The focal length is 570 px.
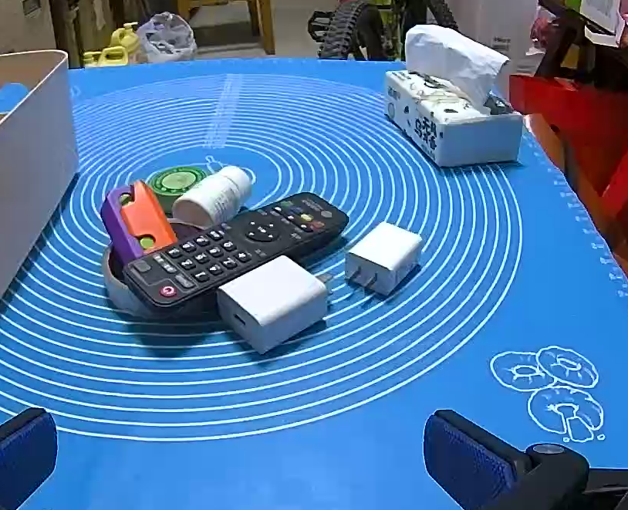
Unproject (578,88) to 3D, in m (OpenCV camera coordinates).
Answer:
(0.624, -0.390, 1.212)

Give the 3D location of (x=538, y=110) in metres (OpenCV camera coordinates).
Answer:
(0.491, -0.312, 1.158)

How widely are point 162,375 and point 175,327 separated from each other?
0.040 metres

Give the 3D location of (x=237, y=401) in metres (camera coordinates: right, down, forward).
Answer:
(-0.041, 0.080, 0.306)

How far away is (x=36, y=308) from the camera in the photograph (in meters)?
0.361

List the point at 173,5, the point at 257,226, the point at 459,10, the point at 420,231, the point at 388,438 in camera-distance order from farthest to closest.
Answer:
the point at 173,5 > the point at 459,10 > the point at 420,231 > the point at 257,226 > the point at 388,438

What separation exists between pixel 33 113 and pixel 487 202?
0.372m

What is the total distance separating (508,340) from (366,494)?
5.65 inches

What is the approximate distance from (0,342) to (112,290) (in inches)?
3.30

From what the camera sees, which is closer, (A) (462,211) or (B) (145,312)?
(B) (145,312)

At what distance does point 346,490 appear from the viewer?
26.3 cm

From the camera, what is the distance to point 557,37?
1.272 meters

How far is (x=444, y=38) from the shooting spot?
52.5 cm

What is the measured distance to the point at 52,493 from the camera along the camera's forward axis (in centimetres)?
25.0

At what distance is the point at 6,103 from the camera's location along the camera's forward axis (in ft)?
2.026

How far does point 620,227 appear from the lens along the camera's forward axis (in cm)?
95.6

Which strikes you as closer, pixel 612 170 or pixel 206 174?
pixel 206 174

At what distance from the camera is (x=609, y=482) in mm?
84

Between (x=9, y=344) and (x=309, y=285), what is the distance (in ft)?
0.648

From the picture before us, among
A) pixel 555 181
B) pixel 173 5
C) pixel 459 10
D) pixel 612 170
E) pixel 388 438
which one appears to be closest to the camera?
pixel 388 438

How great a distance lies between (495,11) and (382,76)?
1.017 metres

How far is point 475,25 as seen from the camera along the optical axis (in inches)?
61.19

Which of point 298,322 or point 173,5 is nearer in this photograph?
point 298,322
